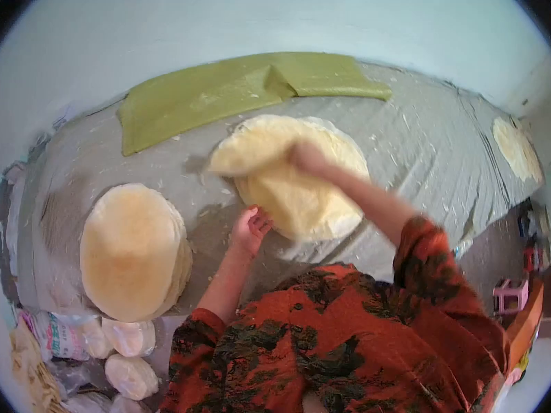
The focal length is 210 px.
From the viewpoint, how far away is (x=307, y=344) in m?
0.214

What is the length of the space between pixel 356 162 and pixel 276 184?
10.82 inches

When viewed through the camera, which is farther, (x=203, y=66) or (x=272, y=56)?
(x=272, y=56)

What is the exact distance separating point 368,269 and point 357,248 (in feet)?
0.233

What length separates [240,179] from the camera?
0.613 meters

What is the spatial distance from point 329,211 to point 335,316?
0.358m

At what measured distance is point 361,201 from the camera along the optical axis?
14.04 inches

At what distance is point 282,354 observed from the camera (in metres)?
0.205

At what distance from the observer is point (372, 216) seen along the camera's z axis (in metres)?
0.356

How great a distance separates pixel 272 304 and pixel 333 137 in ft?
1.850

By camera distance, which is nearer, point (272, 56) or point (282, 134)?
point (282, 134)

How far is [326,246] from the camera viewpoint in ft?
1.854

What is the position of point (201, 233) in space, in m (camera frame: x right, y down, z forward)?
(-0.206, 0.075, 0.560)

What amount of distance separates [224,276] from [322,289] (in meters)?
0.191

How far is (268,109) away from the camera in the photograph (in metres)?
0.693

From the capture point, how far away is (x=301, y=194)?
1.934ft

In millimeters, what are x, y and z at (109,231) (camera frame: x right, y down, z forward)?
(-458, 63, 450)

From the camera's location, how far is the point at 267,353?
0.212 meters

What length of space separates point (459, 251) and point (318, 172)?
3.885 feet

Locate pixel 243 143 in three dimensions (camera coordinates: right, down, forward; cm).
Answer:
(-9.8, -19.8, 63.7)
